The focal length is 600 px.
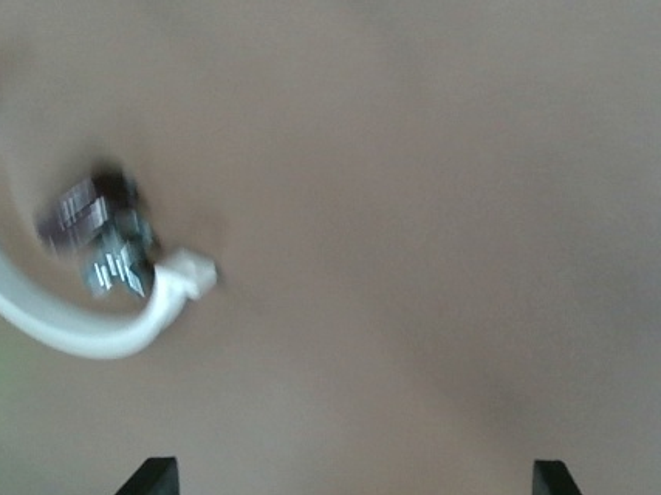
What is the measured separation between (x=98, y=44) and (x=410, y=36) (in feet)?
0.55

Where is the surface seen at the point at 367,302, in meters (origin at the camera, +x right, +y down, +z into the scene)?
(0.022, 0.032, 0.351)

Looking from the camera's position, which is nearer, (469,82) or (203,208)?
(469,82)

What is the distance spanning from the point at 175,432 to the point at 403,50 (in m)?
0.34

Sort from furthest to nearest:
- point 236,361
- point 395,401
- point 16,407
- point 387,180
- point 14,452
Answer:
1. point 14,452
2. point 16,407
3. point 236,361
4. point 395,401
5. point 387,180

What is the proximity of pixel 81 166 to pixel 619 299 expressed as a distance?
315 millimetres

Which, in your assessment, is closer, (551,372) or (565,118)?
(565,118)

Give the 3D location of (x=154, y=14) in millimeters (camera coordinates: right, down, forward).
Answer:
(-87, -116, 311)

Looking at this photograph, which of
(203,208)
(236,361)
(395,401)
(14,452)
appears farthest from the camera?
(14,452)

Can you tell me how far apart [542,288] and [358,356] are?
0.12 meters

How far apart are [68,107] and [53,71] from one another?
0.065 ft

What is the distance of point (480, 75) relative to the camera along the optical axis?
10.68 inches

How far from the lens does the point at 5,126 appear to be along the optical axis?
14.84 inches

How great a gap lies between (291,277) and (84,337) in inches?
6.11

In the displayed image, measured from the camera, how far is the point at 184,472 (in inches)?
19.25

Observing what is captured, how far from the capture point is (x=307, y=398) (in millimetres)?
405

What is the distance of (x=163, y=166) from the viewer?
0.35m

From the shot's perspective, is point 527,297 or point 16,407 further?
point 16,407

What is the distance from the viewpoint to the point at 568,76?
25.9 cm

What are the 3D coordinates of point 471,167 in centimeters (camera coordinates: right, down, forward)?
(7.0, -3.9, 29.3)

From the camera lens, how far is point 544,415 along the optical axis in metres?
0.35

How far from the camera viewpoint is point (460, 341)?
34.3 cm

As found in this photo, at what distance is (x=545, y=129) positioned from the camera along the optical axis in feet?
0.89
